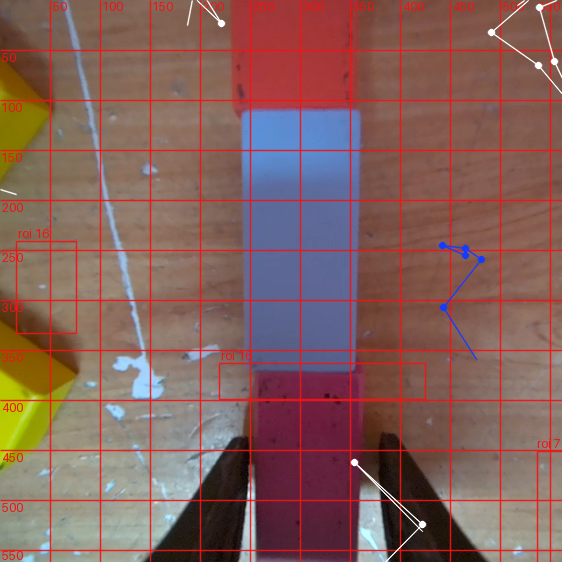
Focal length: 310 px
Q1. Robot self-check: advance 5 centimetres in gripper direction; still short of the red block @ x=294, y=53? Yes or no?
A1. no

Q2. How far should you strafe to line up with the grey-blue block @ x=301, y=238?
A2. left by 0.4 centimetres

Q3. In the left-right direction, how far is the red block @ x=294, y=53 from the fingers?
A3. left by 0.6 centimetres

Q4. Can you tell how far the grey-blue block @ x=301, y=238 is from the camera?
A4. 7.9 centimetres

